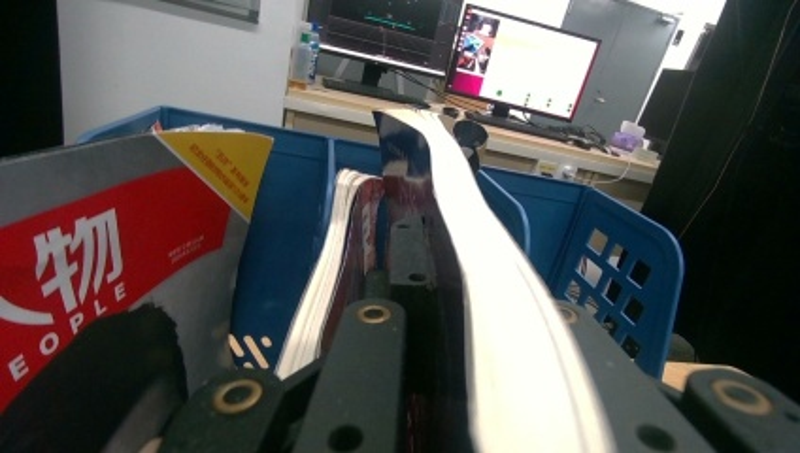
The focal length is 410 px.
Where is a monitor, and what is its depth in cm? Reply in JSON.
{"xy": [521, 61], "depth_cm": 175.5}
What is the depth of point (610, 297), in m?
0.243
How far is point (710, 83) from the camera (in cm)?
123.0
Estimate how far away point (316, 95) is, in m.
1.397
